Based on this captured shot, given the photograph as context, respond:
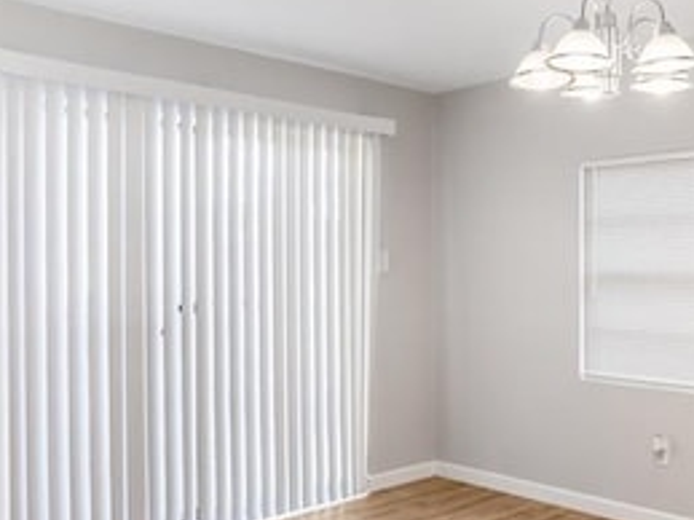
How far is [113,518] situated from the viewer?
13.6ft

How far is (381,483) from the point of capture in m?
5.13

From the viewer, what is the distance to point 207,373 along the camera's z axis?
4.42 meters

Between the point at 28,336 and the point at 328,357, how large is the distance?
1561 mm

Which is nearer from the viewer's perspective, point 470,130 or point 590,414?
point 590,414

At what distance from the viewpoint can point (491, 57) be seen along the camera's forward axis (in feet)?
14.6

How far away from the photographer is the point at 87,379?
13.4ft

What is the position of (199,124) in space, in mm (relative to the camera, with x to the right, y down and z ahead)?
(-702, -691, 4407)

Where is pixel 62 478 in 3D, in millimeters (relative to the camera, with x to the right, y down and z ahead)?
(-1236, 1003, 4042)

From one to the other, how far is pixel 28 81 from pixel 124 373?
1.39 m

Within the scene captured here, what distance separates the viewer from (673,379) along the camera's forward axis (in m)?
3.96

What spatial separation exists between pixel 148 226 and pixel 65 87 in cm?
72

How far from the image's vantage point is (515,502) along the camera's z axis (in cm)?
466

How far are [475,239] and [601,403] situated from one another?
1.39 m

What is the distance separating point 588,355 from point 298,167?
1974 millimetres

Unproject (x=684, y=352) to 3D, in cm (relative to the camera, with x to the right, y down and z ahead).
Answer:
(177, 49, 391)

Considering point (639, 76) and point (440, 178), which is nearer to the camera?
point (639, 76)

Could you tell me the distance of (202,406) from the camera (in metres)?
4.41

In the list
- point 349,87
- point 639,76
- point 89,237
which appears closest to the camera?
point 639,76

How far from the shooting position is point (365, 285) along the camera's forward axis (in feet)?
16.4

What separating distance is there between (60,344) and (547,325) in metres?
2.52

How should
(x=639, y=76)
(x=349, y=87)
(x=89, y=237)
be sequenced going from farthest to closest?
(x=349, y=87) → (x=89, y=237) → (x=639, y=76)

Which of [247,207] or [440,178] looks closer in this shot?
[247,207]
